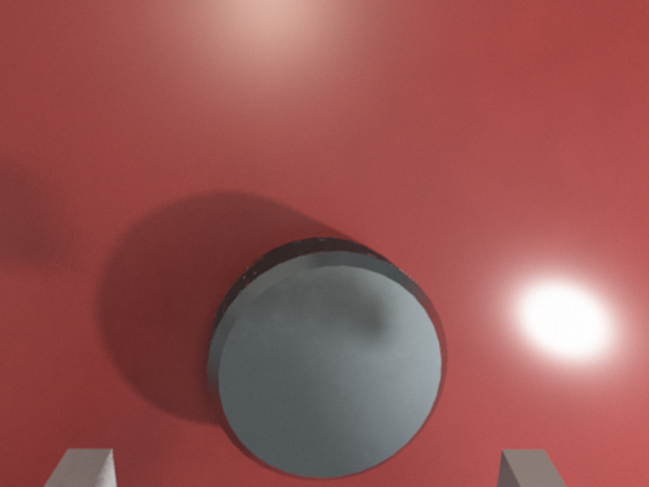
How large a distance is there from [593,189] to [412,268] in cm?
8.3

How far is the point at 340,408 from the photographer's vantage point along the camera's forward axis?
0.189 m

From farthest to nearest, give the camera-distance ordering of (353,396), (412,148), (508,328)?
(508,328) > (412,148) > (353,396)

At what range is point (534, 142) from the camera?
8.61 inches

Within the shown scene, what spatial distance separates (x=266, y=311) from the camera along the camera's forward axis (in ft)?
0.585

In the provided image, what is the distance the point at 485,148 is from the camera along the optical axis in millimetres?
216

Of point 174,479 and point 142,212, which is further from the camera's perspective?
point 174,479

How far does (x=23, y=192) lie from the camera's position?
7.59 inches

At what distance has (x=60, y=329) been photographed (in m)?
0.204

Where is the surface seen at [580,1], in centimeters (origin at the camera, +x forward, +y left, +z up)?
(21.1, -9.9, 9.3)

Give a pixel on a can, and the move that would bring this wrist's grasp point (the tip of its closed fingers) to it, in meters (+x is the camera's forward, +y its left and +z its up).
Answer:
[325, 359], offset (0.055, -0.004, 0.018)

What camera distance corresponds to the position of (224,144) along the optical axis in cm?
20.0

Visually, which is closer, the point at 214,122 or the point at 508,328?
the point at 214,122

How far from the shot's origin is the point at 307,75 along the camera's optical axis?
0.657 ft

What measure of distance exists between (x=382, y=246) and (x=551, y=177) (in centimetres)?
7.5

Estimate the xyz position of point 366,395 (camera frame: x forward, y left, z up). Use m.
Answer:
(0.190, -0.015, -0.053)

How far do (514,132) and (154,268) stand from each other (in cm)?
14.9

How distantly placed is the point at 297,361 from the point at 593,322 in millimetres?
138
